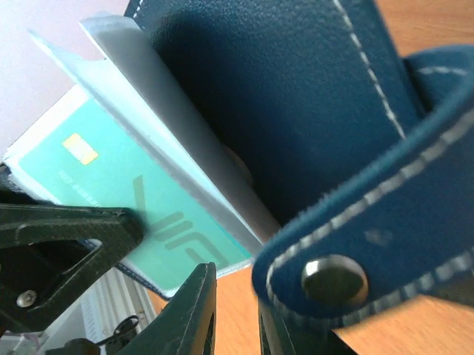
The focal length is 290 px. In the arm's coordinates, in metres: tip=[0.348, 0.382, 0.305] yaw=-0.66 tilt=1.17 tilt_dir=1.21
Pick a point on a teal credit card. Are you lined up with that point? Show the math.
Teal credit card: at (87, 163)
Where the gripper would land, going straight down: (400, 348)
Gap right in the picture ~ -0.033 m
Gap up in the picture ~ 0.034 m
Picture right, in the arm's axes = (cos(yaw), sin(yaw)) = (cos(-0.66), sin(-0.66)) = (0.790, -0.613)
Picture up, in the arm's axes = (-sin(yaw), cos(yaw)) = (0.613, 0.790)
Move = gap right * picture right + gap up * picture up = -0.033 * (0.790, -0.613) + 0.034 * (0.613, 0.790) = (-0.005, 0.047) m
Goal = tip + move = (0.348, 0.382) + (-0.005, 0.047) = (0.343, 0.429) m
Distance to move = sqrt((-0.005)**2 + 0.047**2) = 0.047 m
Lined up (within 0.02 m)? 0.047 >= 0.02, so no
